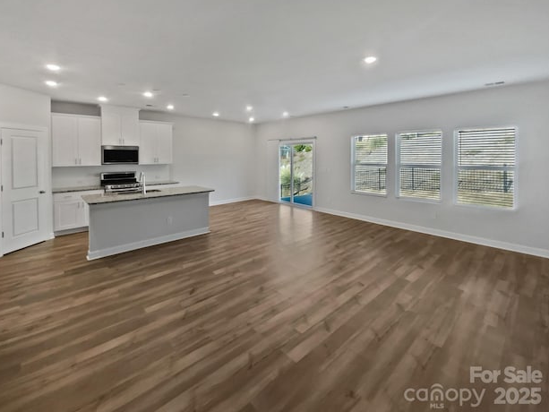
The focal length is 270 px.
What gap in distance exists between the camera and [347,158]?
6.94 m

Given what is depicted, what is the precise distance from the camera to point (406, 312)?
2.71 m

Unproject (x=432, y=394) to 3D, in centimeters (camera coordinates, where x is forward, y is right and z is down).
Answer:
(177, 105, 125)

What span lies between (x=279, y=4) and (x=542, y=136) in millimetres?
4683

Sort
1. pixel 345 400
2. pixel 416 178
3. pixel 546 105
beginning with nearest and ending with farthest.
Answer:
pixel 345 400 → pixel 546 105 → pixel 416 178

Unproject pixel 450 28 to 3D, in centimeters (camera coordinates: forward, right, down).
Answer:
(251, 168, -169)

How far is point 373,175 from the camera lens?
6474 millimetres

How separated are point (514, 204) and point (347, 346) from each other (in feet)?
14.2

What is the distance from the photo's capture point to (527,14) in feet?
7.50

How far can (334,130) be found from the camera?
7.19m

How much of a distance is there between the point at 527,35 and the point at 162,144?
6.97 m

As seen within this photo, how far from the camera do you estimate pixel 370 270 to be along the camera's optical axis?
3703mm

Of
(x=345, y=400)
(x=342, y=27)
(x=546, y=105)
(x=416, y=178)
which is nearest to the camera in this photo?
(x=345, y=400)

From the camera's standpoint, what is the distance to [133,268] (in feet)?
12.5

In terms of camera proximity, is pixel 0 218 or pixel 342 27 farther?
pixel 0 218

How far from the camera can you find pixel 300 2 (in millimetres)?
2112

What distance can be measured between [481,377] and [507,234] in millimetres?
3795

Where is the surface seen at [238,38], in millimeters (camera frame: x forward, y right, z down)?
(2737, -368, -1731)

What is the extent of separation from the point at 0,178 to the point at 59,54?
2536 mm

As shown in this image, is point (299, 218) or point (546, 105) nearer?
point (546, 105)

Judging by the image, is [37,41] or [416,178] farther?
[416,178]

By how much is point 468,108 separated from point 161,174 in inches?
283

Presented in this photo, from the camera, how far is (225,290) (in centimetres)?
316
